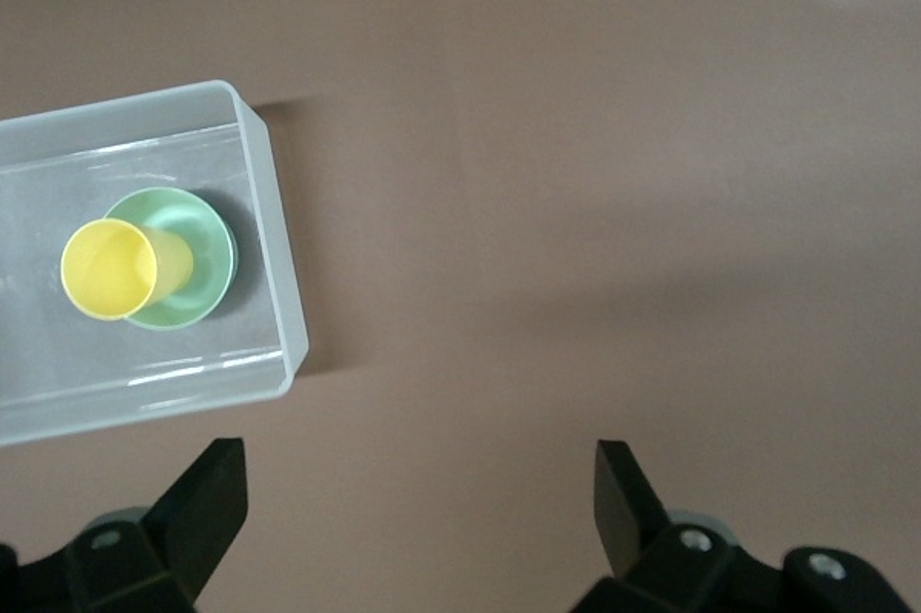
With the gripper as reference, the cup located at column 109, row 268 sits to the left.
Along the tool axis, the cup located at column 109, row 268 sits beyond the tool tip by 329 mm.
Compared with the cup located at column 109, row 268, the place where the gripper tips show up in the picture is lower.
